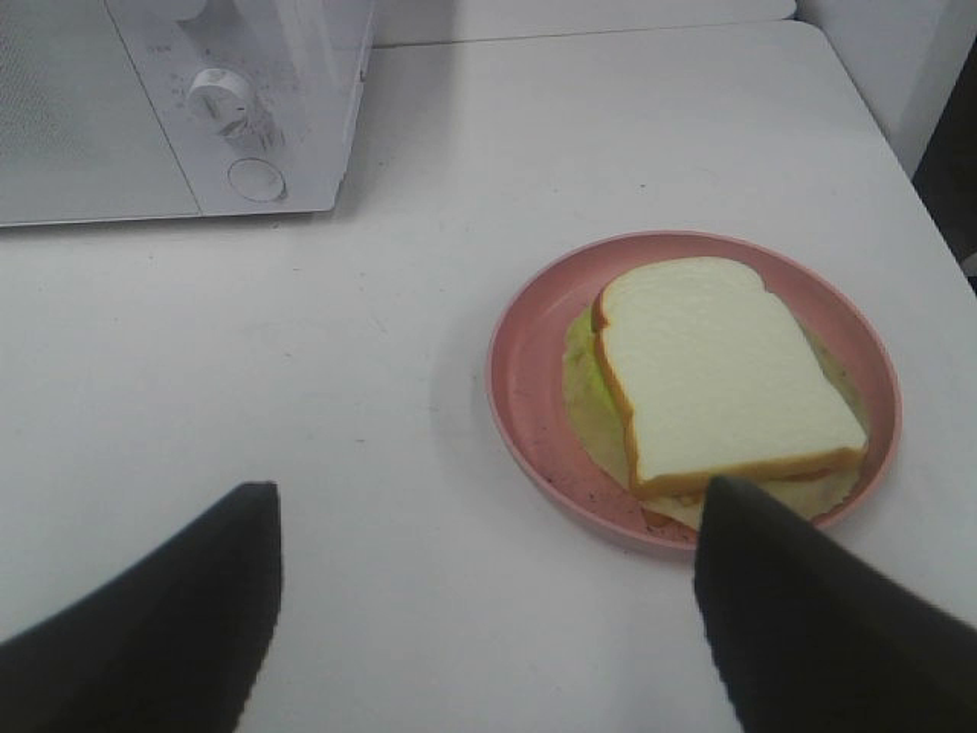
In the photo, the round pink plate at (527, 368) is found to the right of the gripper.
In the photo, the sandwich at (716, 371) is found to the right of the gripper.
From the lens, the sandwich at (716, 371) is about 37.7 cm away.
